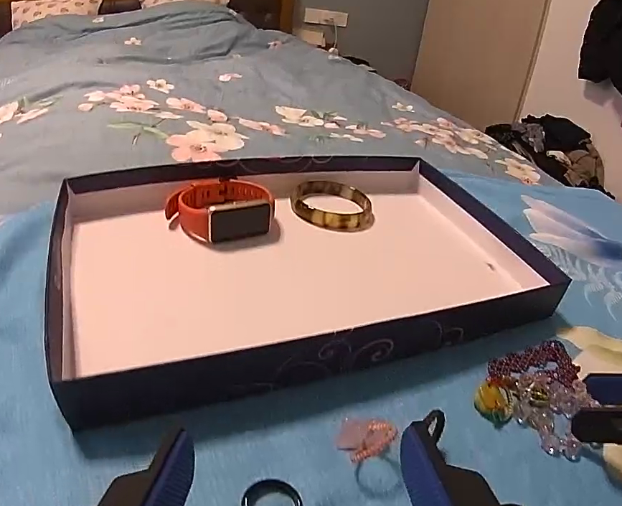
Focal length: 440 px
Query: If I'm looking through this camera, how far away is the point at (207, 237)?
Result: 27.3cm
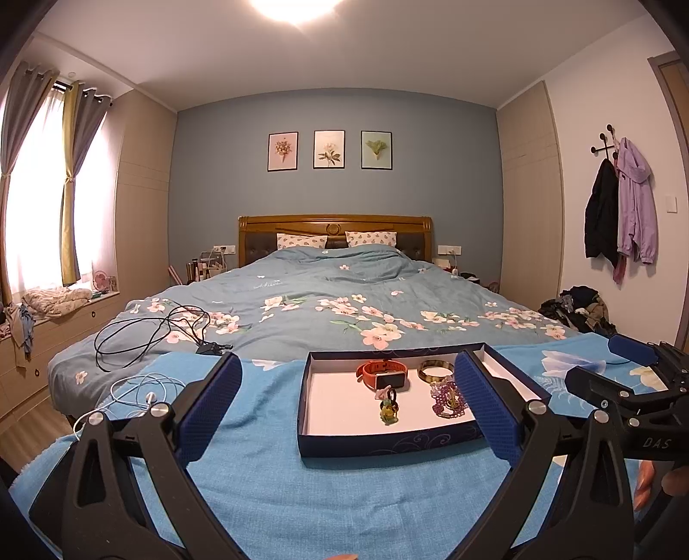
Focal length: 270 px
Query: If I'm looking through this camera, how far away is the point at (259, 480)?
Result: 17.5cm
